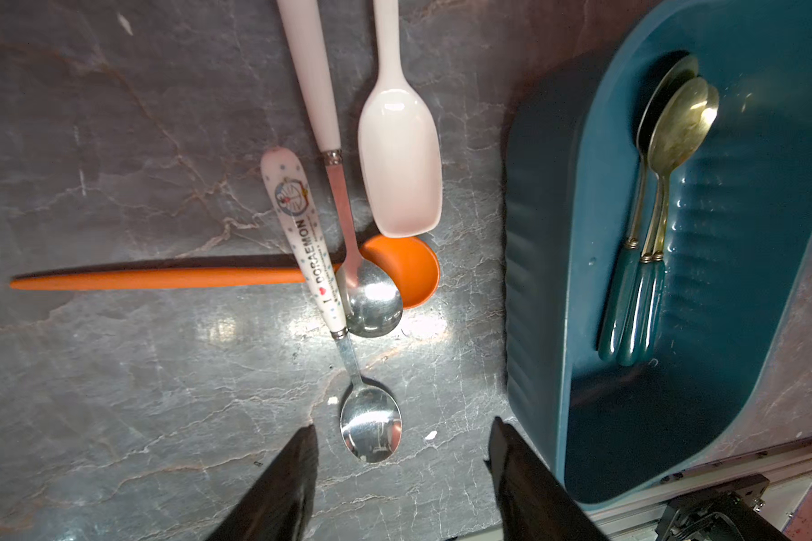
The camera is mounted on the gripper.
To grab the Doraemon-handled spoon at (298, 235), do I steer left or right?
Left.
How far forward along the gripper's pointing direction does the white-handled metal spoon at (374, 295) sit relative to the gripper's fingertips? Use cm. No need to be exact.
7 cm.
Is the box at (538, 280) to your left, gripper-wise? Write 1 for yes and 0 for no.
0
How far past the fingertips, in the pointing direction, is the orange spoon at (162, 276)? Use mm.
54 mm.
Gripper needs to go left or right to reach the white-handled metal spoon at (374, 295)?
Left.
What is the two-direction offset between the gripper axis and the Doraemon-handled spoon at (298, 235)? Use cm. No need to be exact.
4 cm to the left; 4 cm up.
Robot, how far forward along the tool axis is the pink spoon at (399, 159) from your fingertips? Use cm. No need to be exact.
8 cm.
